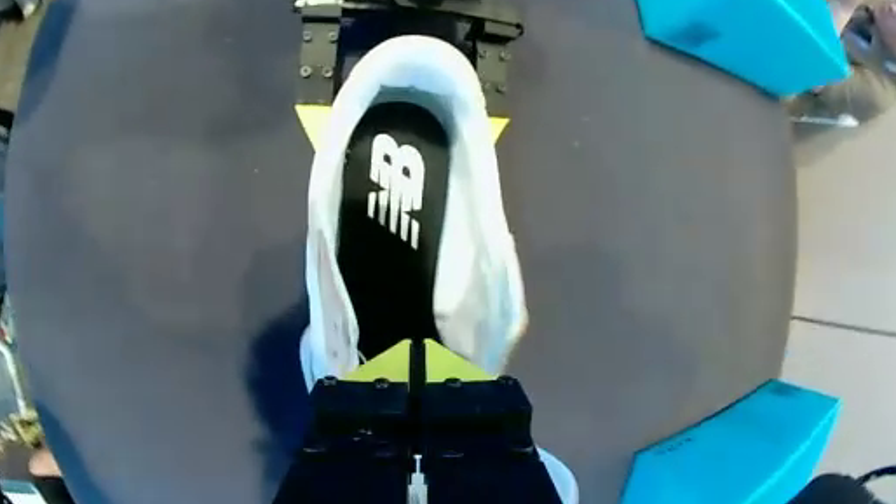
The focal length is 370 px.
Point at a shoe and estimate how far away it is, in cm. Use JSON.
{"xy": [412, 257], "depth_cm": 20.2}
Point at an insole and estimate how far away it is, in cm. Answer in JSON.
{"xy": [396, 163], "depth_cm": 19.7}
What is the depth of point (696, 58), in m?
0.29
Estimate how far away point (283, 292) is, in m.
0.23
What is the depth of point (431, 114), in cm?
19.7
